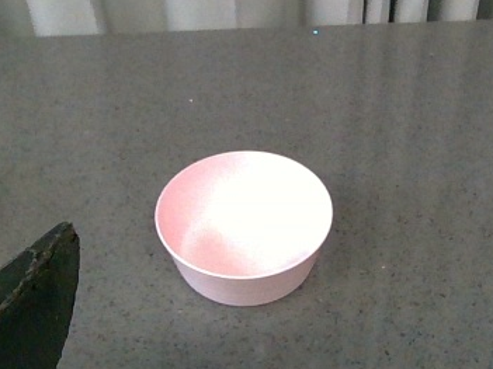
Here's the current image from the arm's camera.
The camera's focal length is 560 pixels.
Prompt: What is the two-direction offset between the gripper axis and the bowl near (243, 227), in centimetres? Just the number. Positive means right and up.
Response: (-2.5, -22.0)

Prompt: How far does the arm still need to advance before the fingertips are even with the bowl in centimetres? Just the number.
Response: 25.0

